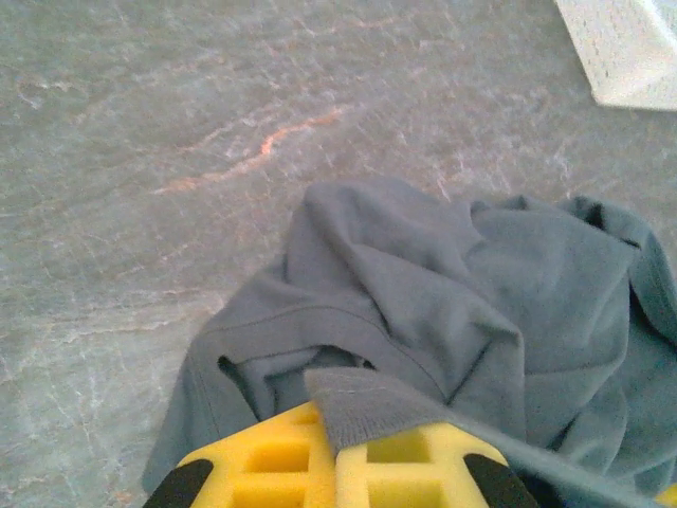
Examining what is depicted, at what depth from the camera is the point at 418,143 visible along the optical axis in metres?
0.387

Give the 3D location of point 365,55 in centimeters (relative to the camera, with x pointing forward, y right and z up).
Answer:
(41.1, 3.2, 19.8)

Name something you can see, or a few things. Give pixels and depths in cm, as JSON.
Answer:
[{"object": "shirt", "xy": [365, 407], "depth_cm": 8.1}]

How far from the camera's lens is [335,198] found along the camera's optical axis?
11.55 inches

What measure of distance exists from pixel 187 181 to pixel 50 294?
12.1cm

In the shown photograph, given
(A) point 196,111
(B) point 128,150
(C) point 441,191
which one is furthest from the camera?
(C) point 441,191

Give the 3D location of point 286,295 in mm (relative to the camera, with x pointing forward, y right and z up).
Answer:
(283, -32, -28)

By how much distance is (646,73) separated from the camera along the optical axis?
1.322ft

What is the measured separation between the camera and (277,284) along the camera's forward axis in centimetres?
28.8

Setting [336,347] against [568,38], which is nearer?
[336,347]

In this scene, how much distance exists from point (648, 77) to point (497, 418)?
37.4cm

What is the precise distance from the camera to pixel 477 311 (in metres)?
0.280

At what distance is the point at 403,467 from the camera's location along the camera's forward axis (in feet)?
0.197

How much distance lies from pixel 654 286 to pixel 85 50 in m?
0.508

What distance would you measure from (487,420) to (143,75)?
0.372m

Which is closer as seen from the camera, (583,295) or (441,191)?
(583,295)

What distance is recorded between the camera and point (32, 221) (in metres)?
0.282

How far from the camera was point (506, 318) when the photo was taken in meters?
0.304
